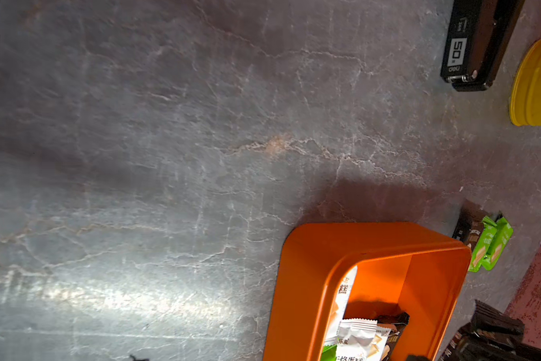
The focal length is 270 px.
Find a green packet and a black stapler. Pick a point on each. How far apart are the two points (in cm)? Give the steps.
Green packet: pixel (504, 234), depth: about 40.7 cm
Black stapler: pixel (485, 5), depth: about 20.8 cm
Offset in the image plane: about 25.5 cm
Depth offset = 40.7 - 20.8 = 19.9 cm
Total distance = sqrt(offset in the image plane^2 + depth offset^2) = sqrt(25.5^2 + 19.9^2) = 32.3 cm
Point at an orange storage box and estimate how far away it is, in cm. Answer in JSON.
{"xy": [398, 242], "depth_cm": 20.7}
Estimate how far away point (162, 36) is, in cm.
12.9
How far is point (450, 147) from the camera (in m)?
0.288
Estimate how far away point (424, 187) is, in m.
0.284
